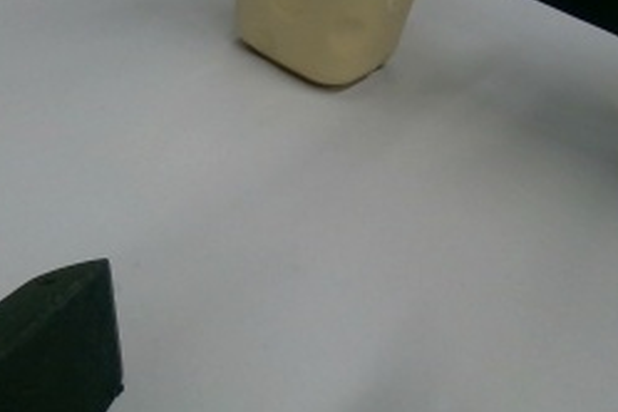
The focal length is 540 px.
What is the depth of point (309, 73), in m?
0.293
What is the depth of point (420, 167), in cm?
27.5
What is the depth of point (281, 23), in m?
0.284
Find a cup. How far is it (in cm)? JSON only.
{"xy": [336, 6], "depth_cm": 26.5}
